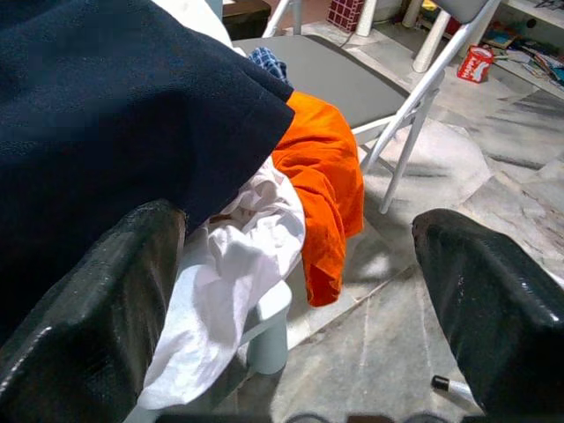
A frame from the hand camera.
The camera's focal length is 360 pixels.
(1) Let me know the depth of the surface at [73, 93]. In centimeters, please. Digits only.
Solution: 13
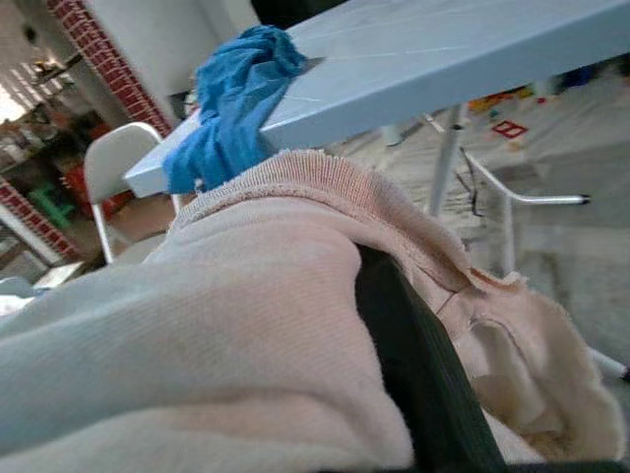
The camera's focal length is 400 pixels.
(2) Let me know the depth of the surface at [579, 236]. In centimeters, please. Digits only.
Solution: 103
